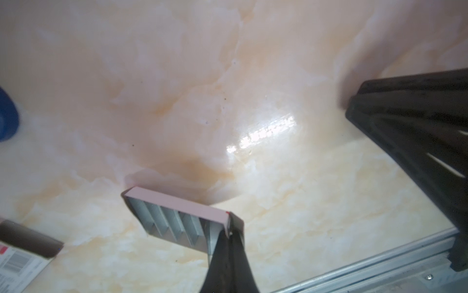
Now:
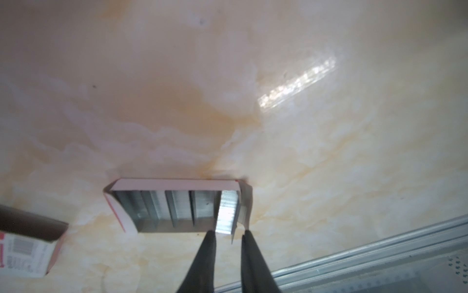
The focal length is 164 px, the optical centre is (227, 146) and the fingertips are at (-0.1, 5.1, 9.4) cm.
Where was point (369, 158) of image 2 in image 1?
[304, 206]
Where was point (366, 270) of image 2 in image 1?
out of view
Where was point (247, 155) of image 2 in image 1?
[224, 197]
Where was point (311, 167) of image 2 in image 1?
[267, 209]
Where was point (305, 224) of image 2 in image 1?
[264, 256]
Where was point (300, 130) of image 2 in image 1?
[259, 183]
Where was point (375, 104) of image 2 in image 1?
[303, 173]
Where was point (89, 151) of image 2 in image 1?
[111, 184]
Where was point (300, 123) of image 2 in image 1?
[259, 179]
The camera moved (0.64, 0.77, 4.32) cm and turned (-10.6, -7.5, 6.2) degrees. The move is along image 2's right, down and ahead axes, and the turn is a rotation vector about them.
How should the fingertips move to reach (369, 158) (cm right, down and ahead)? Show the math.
Same point in image 1: (304, 206)
Lens distortion: small
Corrected for the turn = (304, 206) rotated by (10.6, 7.5, -6.2) degrees = (332, 167)
Shift in x = 332 - 369 = -37 px
Pixels from centre = 332 - 227 = 105 px
Depth = (focal length × move right - pixels from centre × move ahead) / shift = (164 × 0.64 - 105 × 4.32) / (-37) = (104.96 - 453.6) / (-37) = -348.64 / (-37) = 9.4 cm
Right of the camera = (x - centre x) × depth / focal length = (369 - 227) × 9.4 / 164 = 8.1 cm
Down from the camera = (y - centre y) × depth / focal length = (158 - 146) × 9.4 / 164 = 0.7 cm
Offset = (right, down, depth) - fingertips = (8.1, 0.7, 9.4) - (-0.1, 5.1, 9.4) = (8.2, -4.4, 0.0) cm
Between the fingers? no
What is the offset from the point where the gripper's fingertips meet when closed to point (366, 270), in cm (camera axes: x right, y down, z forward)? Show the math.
Same point in image 1: out of view, so can't triangulate
Estimated depth ≈ 19.3 cm
Right of the camera ≈ 16.4 cm
Down from the camera ≈ 13.7 cm
Offset = (right, down, depth) - fingertips = (16.4, 13.7, 19.3) - (-0.1, 5.1, 9.4) = (16.5, 8.6, 9.9) cm
Between the fingers? no
